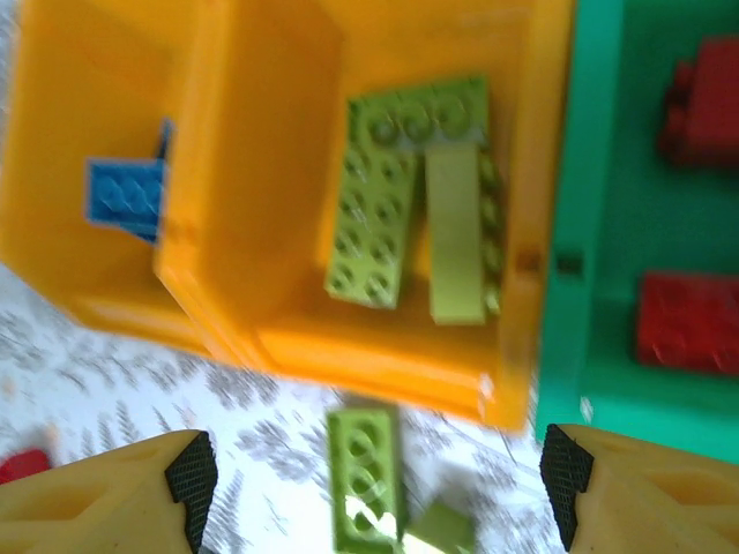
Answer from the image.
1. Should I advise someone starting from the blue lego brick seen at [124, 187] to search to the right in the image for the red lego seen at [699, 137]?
yes
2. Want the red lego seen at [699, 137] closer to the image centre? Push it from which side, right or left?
right
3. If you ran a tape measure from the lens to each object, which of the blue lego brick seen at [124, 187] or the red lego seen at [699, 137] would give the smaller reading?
the red lego
